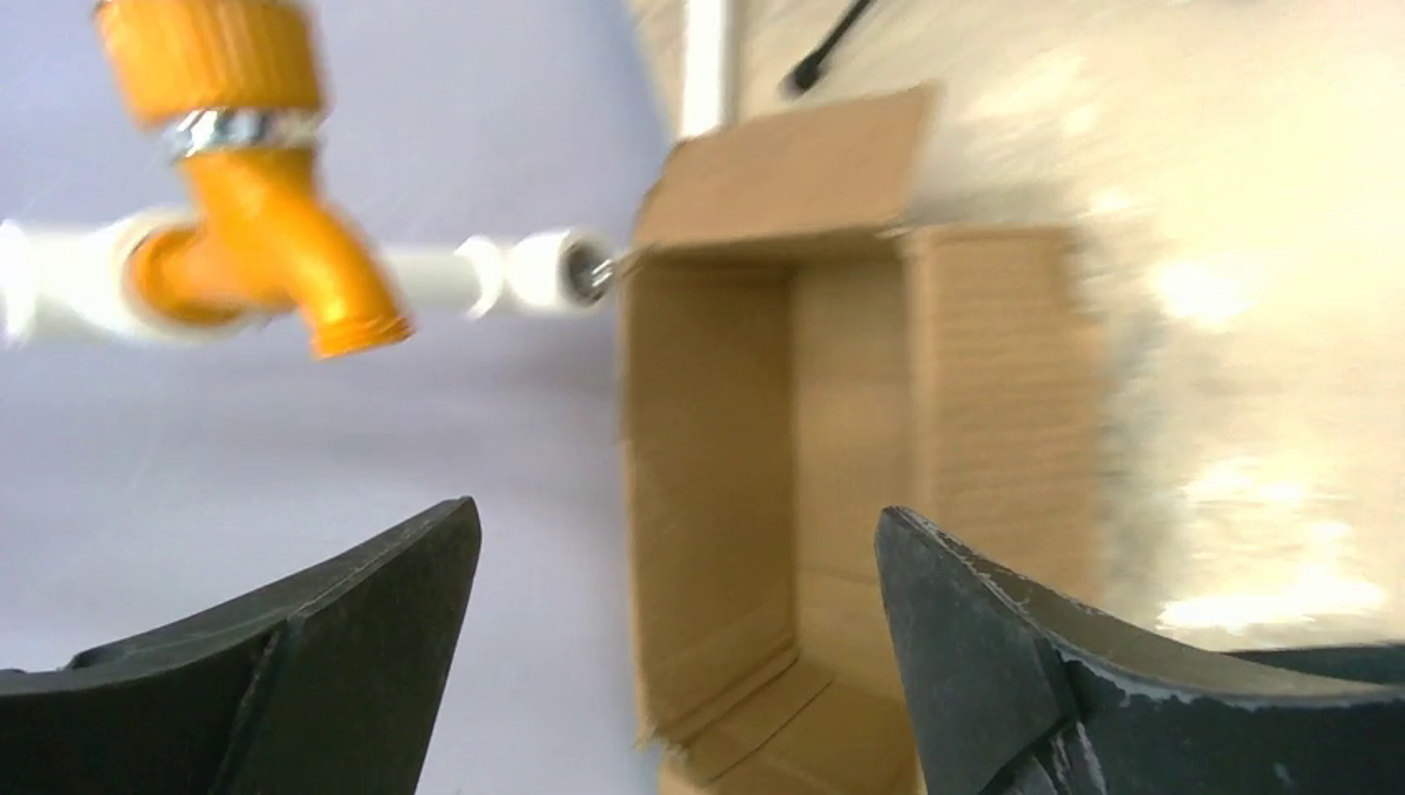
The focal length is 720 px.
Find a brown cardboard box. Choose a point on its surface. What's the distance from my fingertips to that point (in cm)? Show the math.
Where the fingertips would meet: at (676, 519), depth ~ 14.8 cm
Brown cardboard box: at (860, 373), depth ~ 39.3 cm
Ahead = object depth - fingertip depth = 39.3 - 14.8 = 24.5 cm
Right of the fingertips ~ 8.9 cm
Down from the fingertips ~ -3.9 cm
Straight-line distance = sqrt(ahead**2 + right**2 + down**2) = sqrt(24.5**2 + 8.9**2 + (-3.9)**2) = 26.4 cm
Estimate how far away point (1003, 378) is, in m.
0.24
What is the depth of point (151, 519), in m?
0.25
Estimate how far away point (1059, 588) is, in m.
0.25
